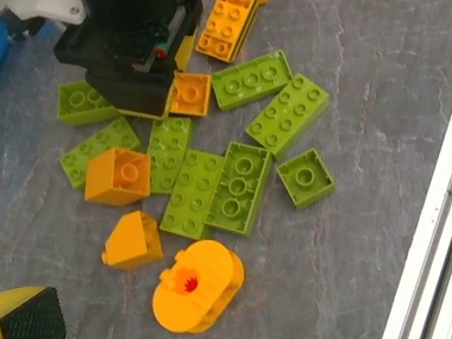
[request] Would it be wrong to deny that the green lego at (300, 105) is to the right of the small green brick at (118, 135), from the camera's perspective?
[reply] yes
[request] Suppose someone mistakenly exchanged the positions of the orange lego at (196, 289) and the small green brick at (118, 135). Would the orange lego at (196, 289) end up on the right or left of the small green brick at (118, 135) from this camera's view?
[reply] left
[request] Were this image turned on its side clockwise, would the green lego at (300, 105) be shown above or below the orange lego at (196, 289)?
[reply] below
